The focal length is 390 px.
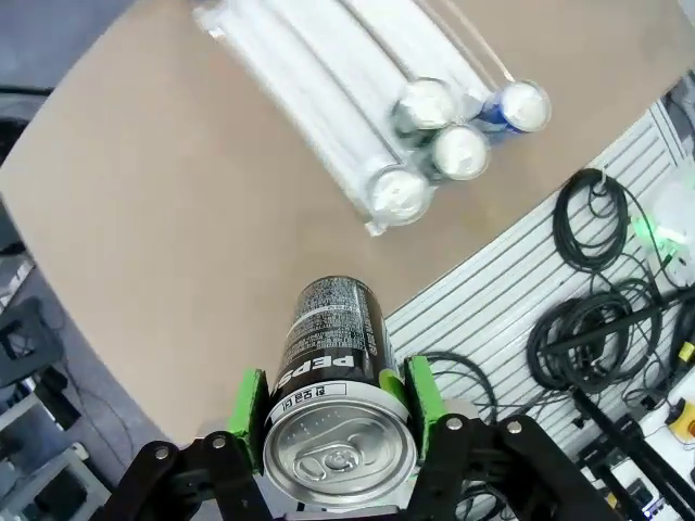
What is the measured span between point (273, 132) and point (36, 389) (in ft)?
6.75

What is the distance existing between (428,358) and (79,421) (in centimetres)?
195.6

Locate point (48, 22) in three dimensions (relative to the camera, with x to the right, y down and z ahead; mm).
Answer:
(-1433, -1168, 1214)

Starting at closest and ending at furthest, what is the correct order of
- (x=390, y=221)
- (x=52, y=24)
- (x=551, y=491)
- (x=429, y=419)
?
1. (x=551, y=491)
2. (x=429, y=419)
3. (x=390, y=221)
4. (x=52, y=24)

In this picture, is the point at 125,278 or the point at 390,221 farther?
the point at 125,278

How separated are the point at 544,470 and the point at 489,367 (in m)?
0.65

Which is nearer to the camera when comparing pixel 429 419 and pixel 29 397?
pixel 429 419

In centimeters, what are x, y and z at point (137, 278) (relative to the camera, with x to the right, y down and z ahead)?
(-30.4, 1.9, 51.7)

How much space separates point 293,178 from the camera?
0.48 m

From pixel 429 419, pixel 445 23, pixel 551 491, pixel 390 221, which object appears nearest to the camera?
pixel 551 491

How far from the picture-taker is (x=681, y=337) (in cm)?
64.1

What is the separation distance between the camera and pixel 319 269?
0.51m

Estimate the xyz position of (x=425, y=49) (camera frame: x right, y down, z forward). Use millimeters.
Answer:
(99, -273, 440)

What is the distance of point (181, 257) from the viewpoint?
0.51 m

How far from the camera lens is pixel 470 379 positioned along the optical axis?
68.3cm

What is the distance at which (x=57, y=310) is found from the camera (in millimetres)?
1516

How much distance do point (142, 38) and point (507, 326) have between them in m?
0.76

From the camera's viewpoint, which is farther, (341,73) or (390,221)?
(341,73)

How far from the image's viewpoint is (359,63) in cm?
44.5

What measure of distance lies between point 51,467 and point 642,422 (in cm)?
241.6

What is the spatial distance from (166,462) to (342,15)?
50.7 centimetres

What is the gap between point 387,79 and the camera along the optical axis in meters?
0.45

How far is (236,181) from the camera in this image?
19.16 inches
